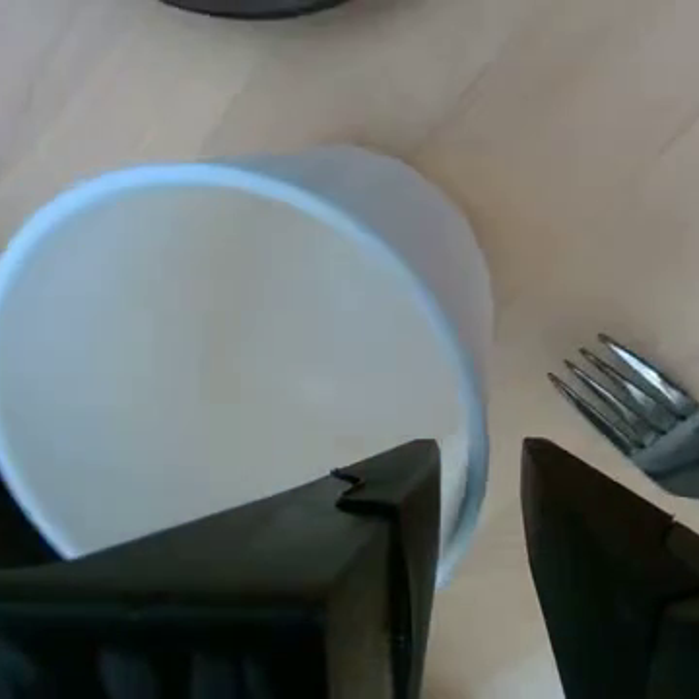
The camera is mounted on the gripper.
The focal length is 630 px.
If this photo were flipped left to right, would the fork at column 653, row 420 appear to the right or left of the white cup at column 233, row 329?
left
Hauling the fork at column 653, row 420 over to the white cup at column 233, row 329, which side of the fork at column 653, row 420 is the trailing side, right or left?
right
